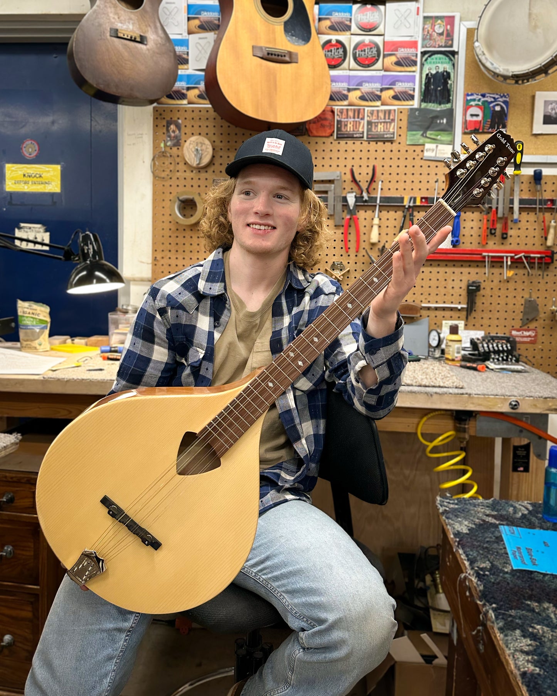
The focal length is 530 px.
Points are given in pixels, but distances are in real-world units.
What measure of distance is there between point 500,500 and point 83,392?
1281 millimetres

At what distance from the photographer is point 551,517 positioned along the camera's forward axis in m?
1.26

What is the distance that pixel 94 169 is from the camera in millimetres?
2422

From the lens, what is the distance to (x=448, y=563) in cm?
122

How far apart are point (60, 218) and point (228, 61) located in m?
1.09

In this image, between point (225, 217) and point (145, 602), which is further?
point (225, 217)

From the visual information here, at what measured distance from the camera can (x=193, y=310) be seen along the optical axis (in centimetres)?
134

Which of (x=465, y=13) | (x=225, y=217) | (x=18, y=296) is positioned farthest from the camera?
(x=18, y=296)

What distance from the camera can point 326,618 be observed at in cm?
99

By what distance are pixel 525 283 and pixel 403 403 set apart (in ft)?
3.07

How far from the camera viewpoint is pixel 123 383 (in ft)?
4.32

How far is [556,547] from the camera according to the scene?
44.8 inches

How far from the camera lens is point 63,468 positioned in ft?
3.51

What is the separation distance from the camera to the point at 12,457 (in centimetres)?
168

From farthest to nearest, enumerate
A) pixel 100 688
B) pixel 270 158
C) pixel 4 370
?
pixel 4 370, pixel 270 158, pixel 100 688

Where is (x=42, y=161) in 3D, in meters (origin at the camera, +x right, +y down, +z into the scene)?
(-1.08, -0.86, 2.45)

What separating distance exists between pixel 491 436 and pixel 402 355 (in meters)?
0.65

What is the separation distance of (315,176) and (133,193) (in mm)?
789

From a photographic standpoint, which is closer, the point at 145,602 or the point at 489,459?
the point at 145,602

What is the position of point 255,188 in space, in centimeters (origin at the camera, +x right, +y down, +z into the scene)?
(-6, -39, 131)

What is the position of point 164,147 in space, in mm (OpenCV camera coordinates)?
(-475, -840, 2223)

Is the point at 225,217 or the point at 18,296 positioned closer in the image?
the point at 225,217

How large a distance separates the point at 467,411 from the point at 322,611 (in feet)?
2.93
